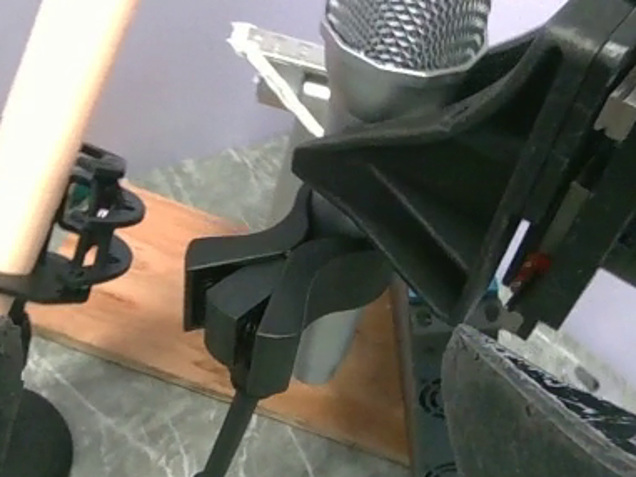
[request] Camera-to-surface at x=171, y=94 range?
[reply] 0.759 m
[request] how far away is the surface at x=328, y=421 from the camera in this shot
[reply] 0.614 m
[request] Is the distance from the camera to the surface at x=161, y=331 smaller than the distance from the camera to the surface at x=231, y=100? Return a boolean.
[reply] true
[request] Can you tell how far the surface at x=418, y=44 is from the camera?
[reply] 0.208 m
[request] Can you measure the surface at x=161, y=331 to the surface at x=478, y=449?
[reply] 0.521 m
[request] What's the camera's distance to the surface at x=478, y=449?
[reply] 0.126 m
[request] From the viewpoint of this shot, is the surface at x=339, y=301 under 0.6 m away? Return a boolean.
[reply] true
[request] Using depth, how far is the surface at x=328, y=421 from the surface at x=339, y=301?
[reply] 0.365 m
